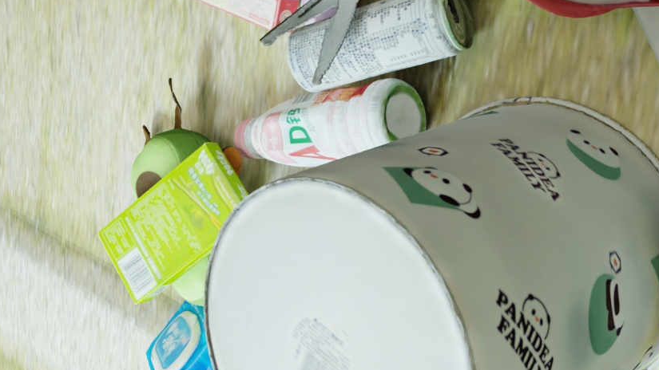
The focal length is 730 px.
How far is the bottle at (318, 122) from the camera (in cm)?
65.4
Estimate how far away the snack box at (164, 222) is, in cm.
70.5
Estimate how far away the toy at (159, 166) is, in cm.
77.3
